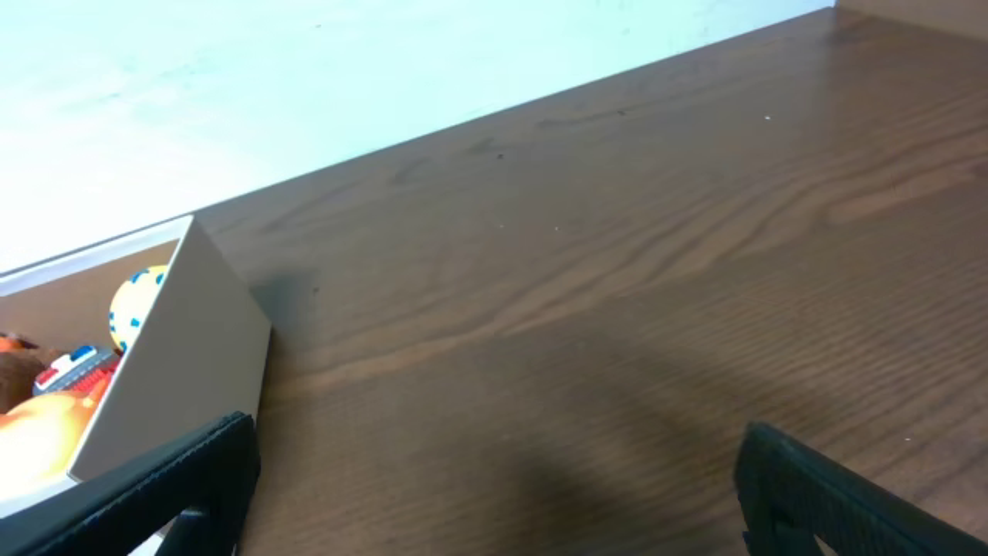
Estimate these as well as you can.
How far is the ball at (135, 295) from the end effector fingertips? About 28.1cm
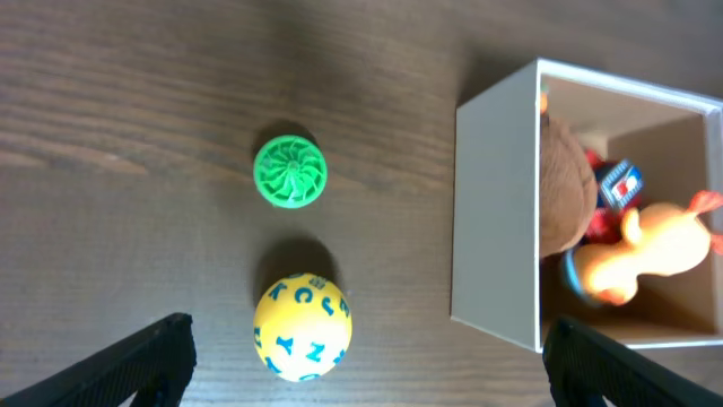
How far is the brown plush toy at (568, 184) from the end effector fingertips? About 21.3cm
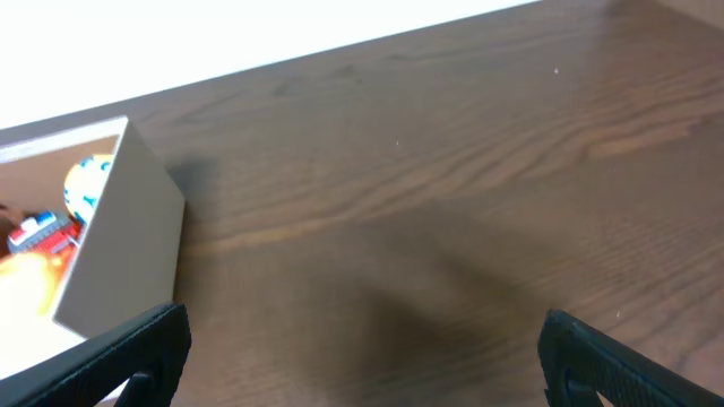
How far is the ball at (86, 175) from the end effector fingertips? About 28.7cm
